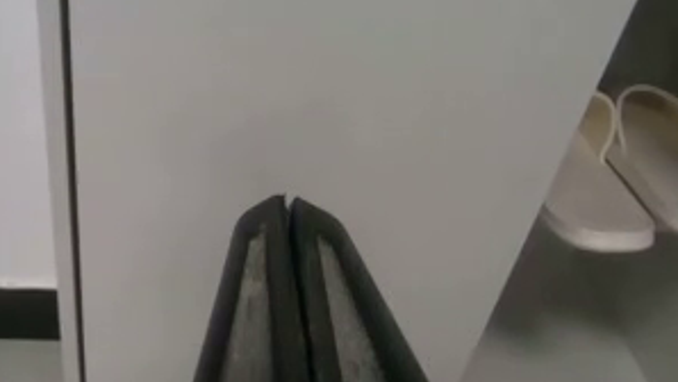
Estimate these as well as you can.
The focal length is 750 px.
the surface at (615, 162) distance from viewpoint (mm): 578
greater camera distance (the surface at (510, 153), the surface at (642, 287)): surface at (642, 287)
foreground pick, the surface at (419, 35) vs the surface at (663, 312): surface at (419, 35)
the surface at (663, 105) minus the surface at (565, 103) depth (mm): 237
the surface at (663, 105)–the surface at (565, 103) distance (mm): 275
